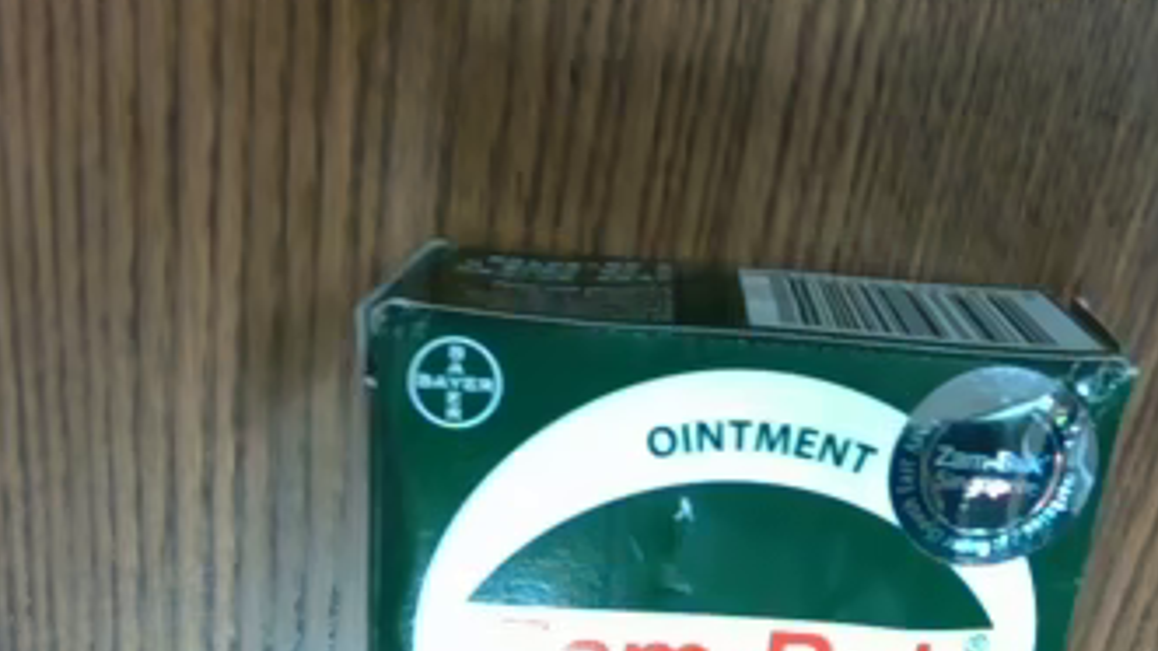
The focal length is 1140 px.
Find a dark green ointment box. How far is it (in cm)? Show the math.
Pixel: (739, 474)
Opposite edges: (371, 567), (1069, 618)
Size in pixels = sqrt((1069 - 371)^2 + (618 - 567)^2) = 700 px
True size: about 6.3 cm
Depth = focal length * true size / size in pixels = 1140 * 6.3 / 700 = 10.3 cm
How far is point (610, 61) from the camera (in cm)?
11.1
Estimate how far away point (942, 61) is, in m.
0.11
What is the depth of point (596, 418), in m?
0.10
